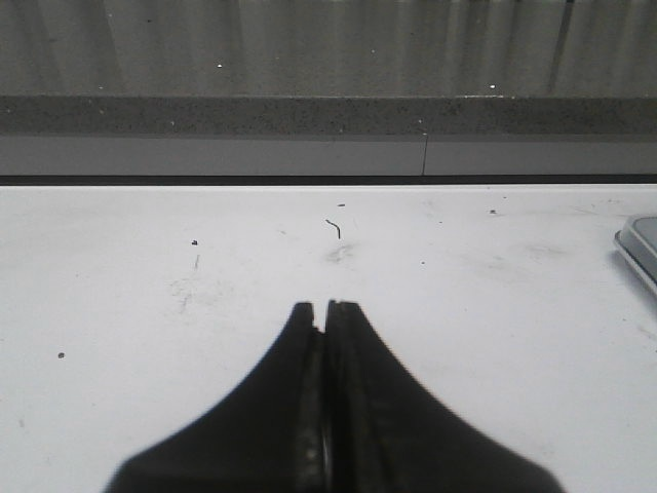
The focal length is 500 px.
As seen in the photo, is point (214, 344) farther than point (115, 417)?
Yes

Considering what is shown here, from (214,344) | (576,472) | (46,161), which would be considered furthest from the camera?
(46,161)

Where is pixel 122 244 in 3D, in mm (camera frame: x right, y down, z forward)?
(-177, 18, 434)

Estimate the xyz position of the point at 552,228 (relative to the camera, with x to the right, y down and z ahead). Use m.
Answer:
(0.203, 0.004, 0.460)

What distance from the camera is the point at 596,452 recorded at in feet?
0.876

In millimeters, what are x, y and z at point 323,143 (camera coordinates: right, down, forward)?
(-6, -82, 512)

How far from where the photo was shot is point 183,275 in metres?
0.398

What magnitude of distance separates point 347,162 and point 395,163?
0.166ft

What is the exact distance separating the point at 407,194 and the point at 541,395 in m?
0.260

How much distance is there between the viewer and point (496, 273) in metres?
0.401

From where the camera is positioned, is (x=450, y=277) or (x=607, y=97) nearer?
(x=450, y=277)

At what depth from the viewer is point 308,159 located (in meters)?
0.523

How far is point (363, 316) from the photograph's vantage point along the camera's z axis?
113 millimetres

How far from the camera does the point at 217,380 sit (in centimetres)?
30.8

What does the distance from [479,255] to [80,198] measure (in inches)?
15.23

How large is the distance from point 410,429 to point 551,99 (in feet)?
1.595

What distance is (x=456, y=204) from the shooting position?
1.642 ft

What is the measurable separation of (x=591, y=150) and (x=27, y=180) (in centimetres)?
58.9

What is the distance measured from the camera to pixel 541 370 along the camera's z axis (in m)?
0.315

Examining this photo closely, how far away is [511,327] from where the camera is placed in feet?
1.142

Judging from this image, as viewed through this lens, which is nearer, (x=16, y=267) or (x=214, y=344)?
(x=214, y=344)

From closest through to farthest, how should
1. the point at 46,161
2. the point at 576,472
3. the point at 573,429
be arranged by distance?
the point at 576,472
the point at 573,429
the point at 46,161

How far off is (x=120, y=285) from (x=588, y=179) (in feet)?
1.545
